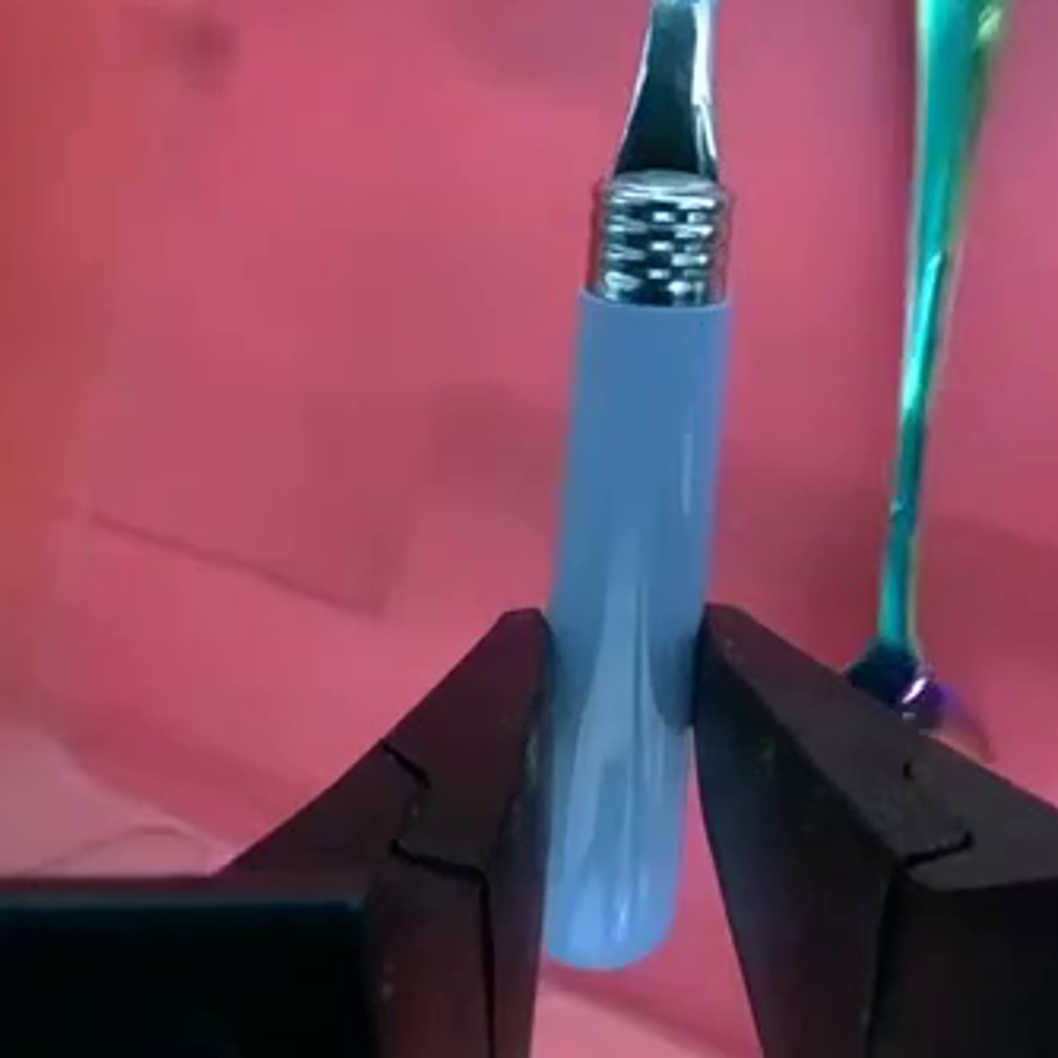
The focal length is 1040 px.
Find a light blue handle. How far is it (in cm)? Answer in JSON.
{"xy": [650, 350], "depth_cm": 9.3}
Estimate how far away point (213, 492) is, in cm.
18.2
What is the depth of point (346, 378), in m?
0.172
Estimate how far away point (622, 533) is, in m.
0.097
